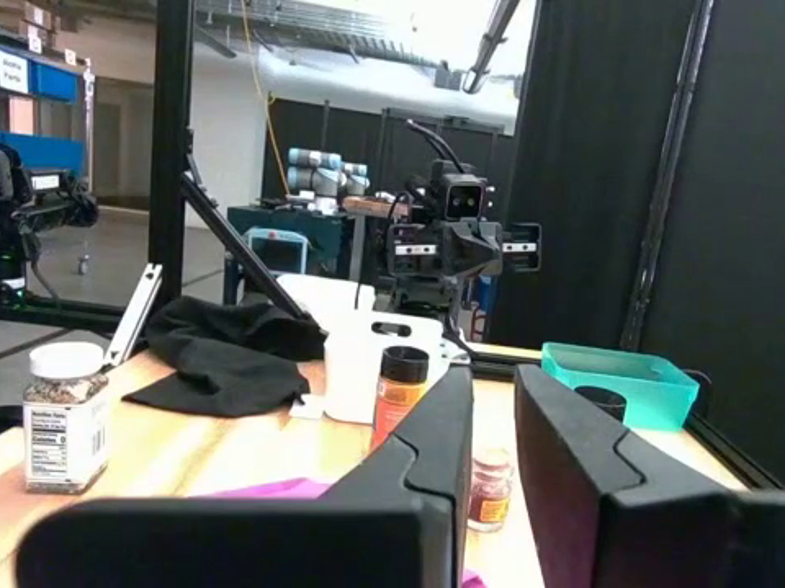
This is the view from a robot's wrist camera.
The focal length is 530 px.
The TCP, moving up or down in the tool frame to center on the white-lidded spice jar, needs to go 14.8 cm down.
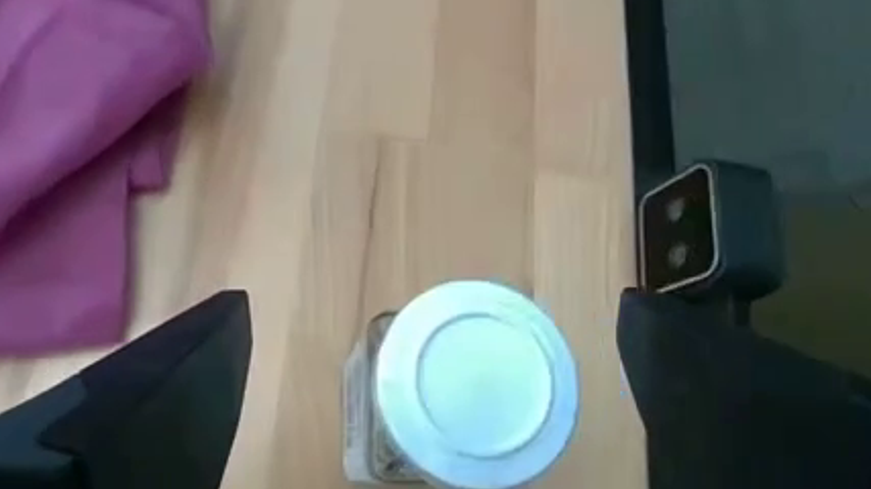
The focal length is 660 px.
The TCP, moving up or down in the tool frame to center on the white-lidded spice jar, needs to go 3.0 cm down.
